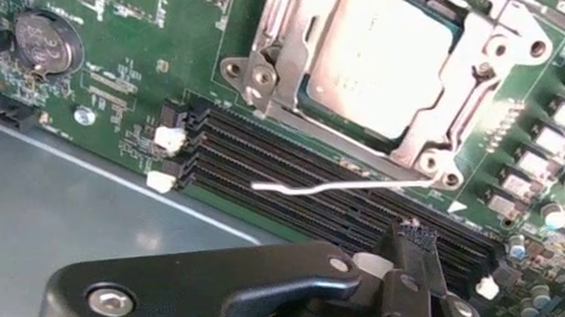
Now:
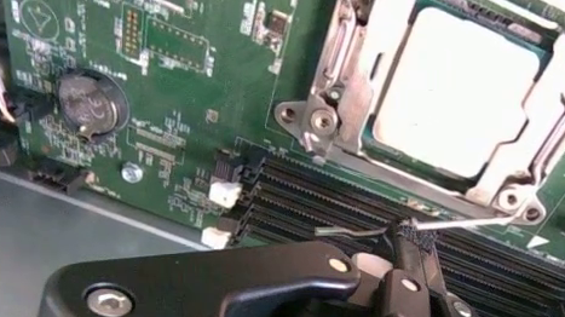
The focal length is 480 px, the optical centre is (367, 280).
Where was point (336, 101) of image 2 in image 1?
[275, 58]
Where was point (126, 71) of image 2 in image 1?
[82, 16]
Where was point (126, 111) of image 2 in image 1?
[81, 55]
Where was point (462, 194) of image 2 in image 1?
[387, 155]
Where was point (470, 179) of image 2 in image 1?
[393, 141]
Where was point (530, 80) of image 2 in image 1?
[445, 52]
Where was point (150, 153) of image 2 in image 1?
[103, 97]
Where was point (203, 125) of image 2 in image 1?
[154, 74]
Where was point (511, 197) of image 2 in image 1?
[430, 161]
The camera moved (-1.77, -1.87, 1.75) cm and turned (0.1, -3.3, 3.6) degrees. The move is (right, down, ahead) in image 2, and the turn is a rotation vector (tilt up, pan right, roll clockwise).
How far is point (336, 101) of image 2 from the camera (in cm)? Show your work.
Match in image 1: (275, 58)
Lens distortion: small
With the camera's turn undone = (275, 58) rotated by (-0.1, 3.3, -3.6) degrees = (290, 67)
Disparity in x = 290 - 336 = -46 px
Pixels from centre = 290 - 367 = -77 px
Depth = (focal length * move right - pixels from centre * move ahead) / disparity = (480 * (-1.77) - (-77) * 1.75) / (-46) = (-849.6 - (-134.75)) / (-46) = -714.85 / (-46) = 15.5 cm
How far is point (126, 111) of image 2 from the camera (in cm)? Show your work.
Match in image 1: (81, 55)
Lens distortion: small
With the camera's turn undone = (81, 55) rotated by (-0.1, 3.3, -3.6) degrees = (105, 80)
Disparity in y = 80 - 111 = -31 px
Pixels from centre = 80 - 280 = -200 px
Depth = (focal length * move down - pixels from centre * move ahead) / disparity = (480 * (-1.87) - (-200) * 1.75) / (-31) = (-897.6 - (-350)) / (-31) = -547.6 / (-31) = 17.7 cm
